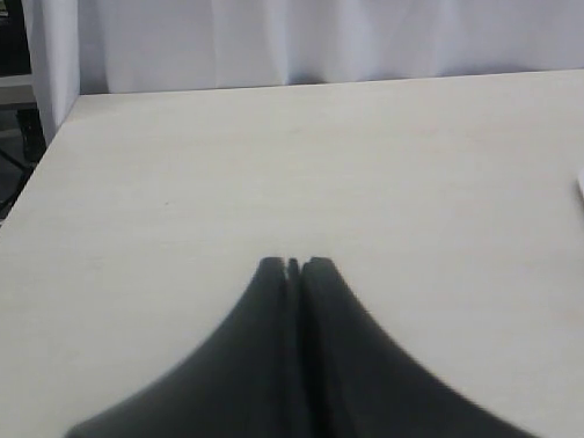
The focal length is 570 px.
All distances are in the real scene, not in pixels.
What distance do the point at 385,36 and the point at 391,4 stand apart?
0.037m

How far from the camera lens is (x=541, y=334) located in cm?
34.8

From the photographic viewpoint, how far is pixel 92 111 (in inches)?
25.48

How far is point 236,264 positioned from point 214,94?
313mm

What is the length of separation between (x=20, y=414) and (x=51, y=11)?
1.419ft

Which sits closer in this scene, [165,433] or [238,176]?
[165,433]

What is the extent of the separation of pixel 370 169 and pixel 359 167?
0.010 meters

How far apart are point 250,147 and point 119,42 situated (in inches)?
8.91

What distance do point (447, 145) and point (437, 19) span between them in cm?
18.5

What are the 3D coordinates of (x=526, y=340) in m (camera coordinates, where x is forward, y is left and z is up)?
(0.345, -0.140, -0.072)

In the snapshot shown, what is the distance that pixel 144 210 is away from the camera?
485 millimetres

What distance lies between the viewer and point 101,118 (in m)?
0.633

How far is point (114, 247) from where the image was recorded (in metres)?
0.448

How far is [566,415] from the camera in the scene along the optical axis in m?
0.303

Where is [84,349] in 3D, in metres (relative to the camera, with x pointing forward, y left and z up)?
(0.368, 0.129, -0.080)

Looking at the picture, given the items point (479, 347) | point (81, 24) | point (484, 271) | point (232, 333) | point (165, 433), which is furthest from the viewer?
point (81, 24)

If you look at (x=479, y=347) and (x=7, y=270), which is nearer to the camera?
(x=479, y=347)

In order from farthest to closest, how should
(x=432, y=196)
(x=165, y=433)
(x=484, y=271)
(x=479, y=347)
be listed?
(x=432, y=196)
(x=484, y=271)
(x=479, y=347)
(x=165, y=433)

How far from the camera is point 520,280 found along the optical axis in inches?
15.18

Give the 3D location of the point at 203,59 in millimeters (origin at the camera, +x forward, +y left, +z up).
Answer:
(658, 104, 186)

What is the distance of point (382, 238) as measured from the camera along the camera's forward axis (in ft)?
1.420

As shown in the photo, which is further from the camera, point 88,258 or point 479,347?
point 88,258

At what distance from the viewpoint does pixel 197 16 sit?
629 millimetres
